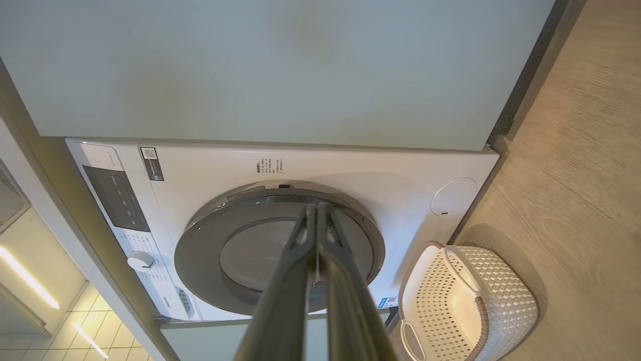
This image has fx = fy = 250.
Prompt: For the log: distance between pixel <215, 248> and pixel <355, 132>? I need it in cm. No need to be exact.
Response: 38

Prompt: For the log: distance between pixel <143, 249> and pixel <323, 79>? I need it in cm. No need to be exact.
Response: 51

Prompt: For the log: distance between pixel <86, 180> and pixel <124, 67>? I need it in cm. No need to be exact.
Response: 22

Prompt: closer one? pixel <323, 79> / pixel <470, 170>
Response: pixel <323, 79>

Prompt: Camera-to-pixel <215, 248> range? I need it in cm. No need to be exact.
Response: 53

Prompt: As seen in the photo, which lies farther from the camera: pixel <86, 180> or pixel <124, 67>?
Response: pixel <86, 180>

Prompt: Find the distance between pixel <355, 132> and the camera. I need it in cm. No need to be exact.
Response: 43

